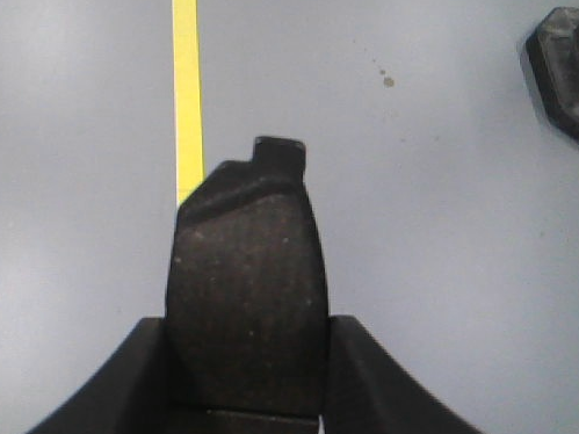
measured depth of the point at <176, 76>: 123.9 cm
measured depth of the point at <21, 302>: 98.8 cm
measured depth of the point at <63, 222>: 105.8 cm
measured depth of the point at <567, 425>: 110.3 cm
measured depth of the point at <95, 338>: 99.1 cm
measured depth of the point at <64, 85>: 117.0 cm
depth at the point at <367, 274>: 114.3 cm
